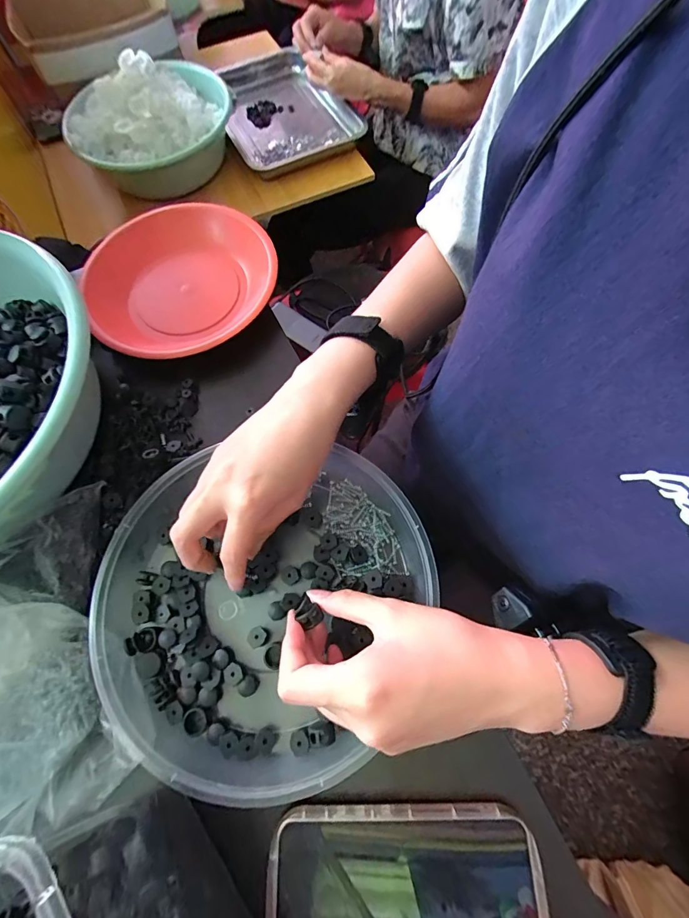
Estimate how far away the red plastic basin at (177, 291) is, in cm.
40.0
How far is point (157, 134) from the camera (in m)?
0.683
